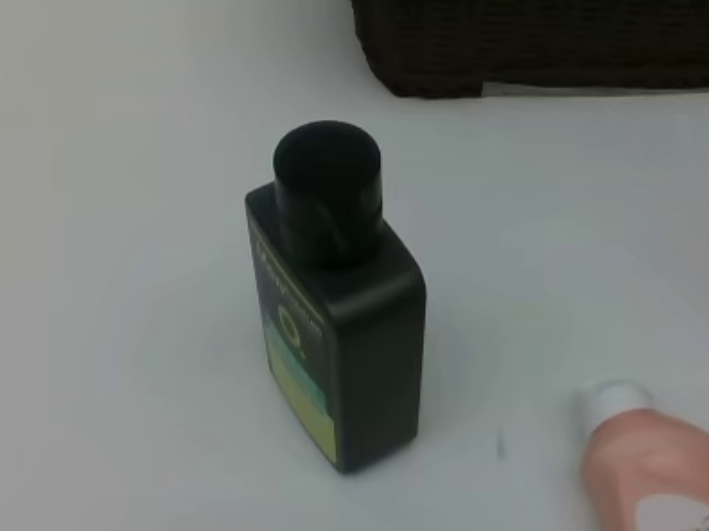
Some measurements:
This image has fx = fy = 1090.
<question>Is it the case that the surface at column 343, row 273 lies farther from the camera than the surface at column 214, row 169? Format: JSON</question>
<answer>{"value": false}</answer>
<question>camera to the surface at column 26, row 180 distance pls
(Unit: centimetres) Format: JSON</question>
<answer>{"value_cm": 52.1}</answer>
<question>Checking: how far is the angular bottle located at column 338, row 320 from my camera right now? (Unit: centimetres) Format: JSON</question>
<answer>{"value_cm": 34.0}</answer>
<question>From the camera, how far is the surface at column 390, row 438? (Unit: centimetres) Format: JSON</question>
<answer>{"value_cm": 41.0}</answer>
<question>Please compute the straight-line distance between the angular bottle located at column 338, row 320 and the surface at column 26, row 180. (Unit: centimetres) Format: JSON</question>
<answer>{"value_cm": 24.1}</answer>
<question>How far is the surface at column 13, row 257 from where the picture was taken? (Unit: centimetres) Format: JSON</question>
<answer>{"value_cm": 49.1}</answer>
